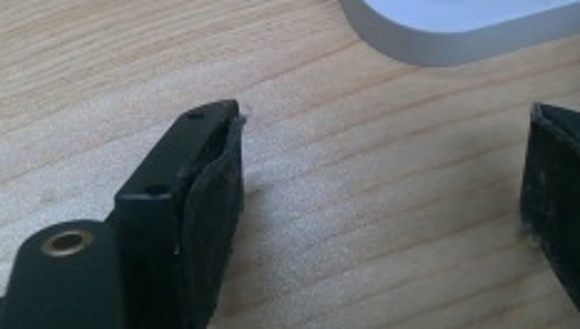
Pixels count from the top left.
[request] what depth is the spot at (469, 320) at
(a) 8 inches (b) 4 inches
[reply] b
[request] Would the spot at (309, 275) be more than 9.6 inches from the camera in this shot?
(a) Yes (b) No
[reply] b
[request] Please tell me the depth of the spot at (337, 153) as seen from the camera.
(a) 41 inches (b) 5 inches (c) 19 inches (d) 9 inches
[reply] b
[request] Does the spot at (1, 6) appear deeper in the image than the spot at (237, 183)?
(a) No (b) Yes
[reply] b
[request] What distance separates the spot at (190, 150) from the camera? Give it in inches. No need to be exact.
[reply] 3 inches
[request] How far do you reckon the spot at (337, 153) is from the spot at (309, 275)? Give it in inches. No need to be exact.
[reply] 1 inch
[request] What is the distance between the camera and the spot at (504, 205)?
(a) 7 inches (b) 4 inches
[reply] b
